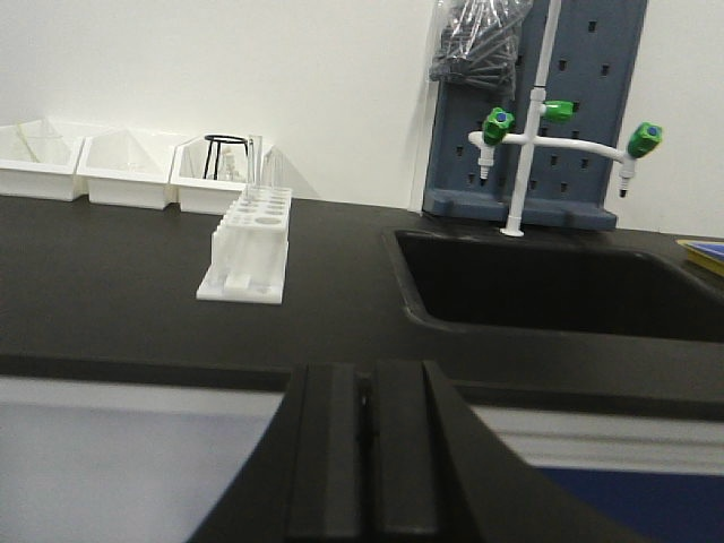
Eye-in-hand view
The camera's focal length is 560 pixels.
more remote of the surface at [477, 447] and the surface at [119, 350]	The surface at [119, 350]
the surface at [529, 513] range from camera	7.1 centimeters
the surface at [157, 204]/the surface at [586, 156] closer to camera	The surface at [157, 204]
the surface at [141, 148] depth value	118.6 centimeters
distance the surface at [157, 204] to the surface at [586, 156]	89.1 centimeters
